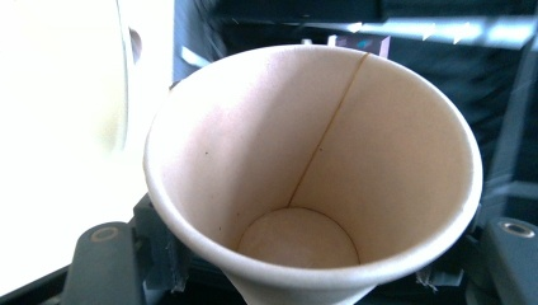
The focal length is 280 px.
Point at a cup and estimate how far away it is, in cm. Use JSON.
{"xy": [303, 165], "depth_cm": 15.4}
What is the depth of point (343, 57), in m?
0.10
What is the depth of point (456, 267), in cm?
7.3
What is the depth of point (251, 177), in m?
0.14
